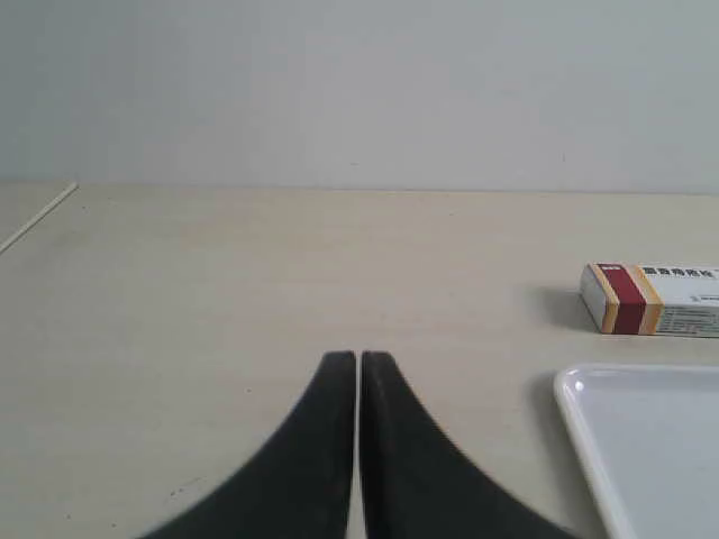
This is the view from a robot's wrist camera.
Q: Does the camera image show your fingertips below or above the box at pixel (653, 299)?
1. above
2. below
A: 2
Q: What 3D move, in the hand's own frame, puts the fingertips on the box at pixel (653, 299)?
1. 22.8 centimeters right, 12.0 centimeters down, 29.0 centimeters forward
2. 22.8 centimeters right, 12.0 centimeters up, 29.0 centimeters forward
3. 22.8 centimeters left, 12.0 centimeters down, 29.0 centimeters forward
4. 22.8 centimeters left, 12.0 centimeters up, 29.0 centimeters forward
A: 1
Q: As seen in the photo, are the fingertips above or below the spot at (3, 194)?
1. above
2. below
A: 2
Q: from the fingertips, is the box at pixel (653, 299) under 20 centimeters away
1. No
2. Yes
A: 1
